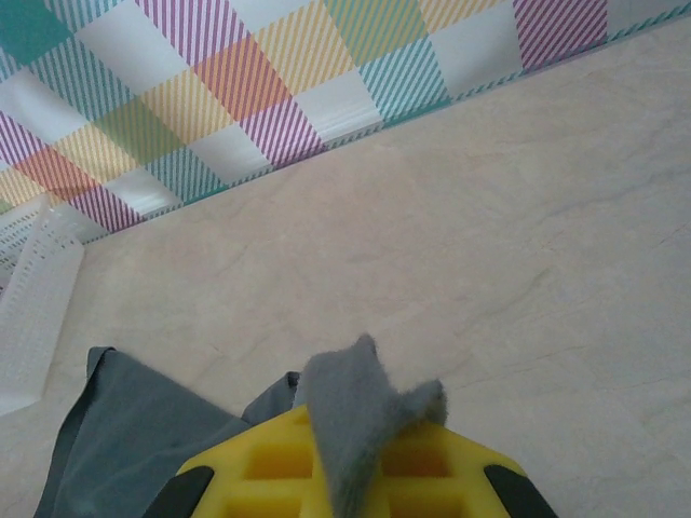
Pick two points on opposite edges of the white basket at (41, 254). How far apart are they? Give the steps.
Actual size: about 30.4 cm
Edges: (42, 195), (42, 395)
Size in pixels = 395 - 195 = 200 px
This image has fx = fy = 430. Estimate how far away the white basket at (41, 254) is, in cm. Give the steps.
Depth = focal length * actual size / size in pixels = 430 * 30.4 / 200 = 65.4 cm
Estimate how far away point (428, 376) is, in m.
0.352
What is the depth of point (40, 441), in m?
0.531
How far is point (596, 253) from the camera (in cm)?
34.0
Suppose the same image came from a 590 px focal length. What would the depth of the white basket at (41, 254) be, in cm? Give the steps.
Depth = focal length * actual size / size in pixels = 590 * 30.4 / 200 = 89.7 cm
